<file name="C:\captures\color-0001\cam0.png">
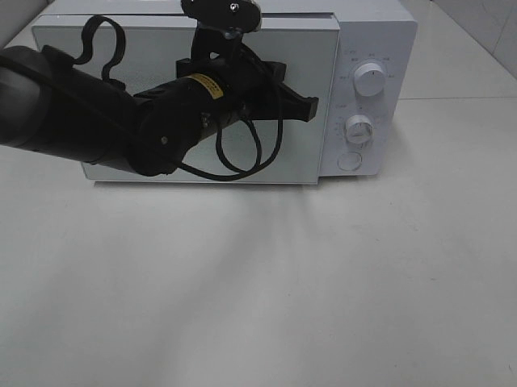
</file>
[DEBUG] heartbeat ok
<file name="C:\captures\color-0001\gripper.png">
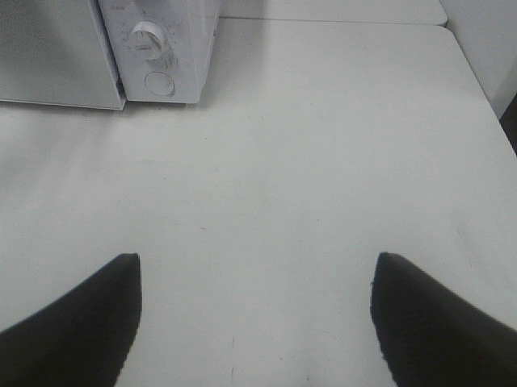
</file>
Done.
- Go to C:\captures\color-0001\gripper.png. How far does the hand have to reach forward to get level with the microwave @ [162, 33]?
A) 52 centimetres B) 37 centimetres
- B
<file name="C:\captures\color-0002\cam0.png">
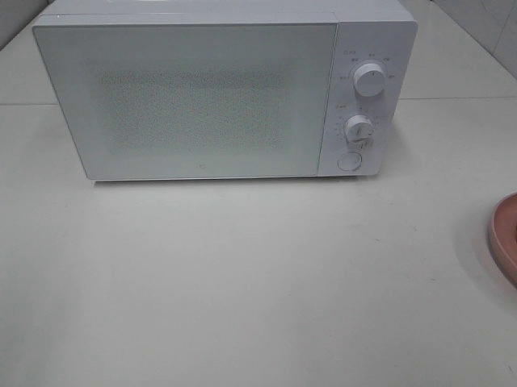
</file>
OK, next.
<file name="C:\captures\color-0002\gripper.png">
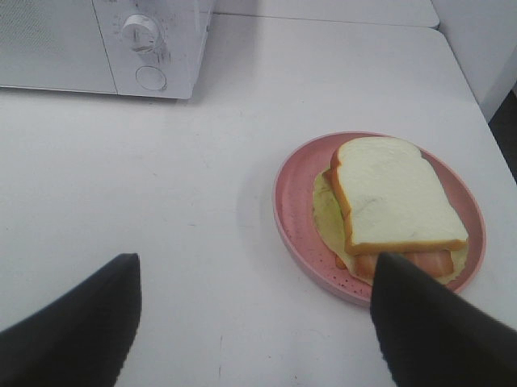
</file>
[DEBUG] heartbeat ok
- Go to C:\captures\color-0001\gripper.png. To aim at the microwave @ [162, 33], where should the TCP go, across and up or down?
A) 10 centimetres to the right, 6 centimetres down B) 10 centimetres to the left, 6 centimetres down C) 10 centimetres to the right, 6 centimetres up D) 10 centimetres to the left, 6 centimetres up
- D
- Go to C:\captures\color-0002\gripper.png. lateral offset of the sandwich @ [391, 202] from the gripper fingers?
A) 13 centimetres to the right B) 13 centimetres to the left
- A
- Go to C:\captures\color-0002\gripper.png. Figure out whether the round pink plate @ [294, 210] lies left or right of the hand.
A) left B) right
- B
